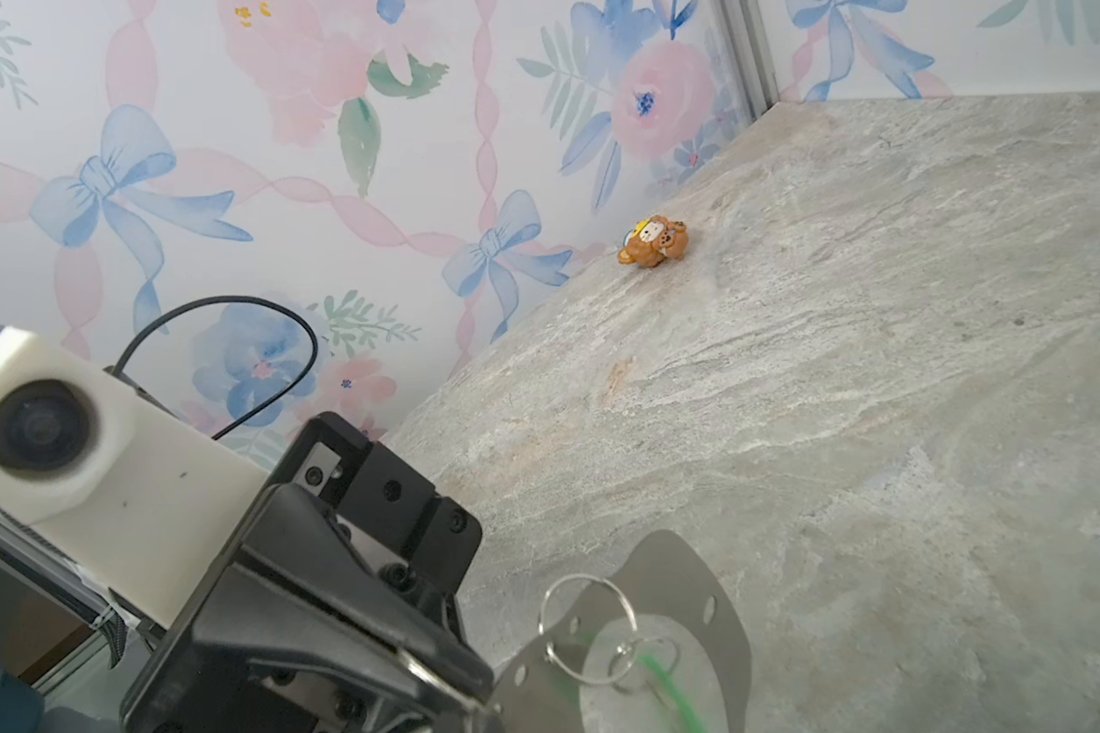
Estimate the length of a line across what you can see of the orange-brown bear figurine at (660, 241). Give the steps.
True size ≈ 6.4 cm
Edges: (625, 241), (689, 241)
Size in pixels = 689 - 625 = 64 px
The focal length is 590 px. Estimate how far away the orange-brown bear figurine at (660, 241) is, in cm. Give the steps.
Depth = focal length · true size / size in pixels = 590 · 6.4 / 64 = 59.0 cm
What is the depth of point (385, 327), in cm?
72.8
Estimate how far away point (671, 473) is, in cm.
44.2
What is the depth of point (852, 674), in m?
0.294
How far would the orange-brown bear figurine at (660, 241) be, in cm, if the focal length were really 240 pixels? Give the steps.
Depth = focal length · true size / size in pixels = 240 · 6.4 / 64 = 24.0 cm
